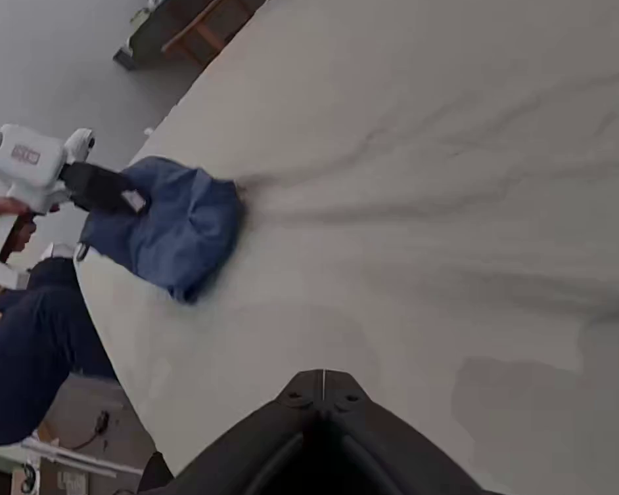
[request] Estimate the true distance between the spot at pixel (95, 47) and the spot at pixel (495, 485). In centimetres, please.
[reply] 243.9
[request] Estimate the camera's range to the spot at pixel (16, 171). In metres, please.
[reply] 0.331
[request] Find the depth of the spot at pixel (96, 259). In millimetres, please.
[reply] 744
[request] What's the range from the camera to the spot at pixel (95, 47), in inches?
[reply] 68.5
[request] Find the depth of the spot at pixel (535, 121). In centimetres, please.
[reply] 25.1
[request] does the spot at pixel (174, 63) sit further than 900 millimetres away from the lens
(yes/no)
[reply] yes
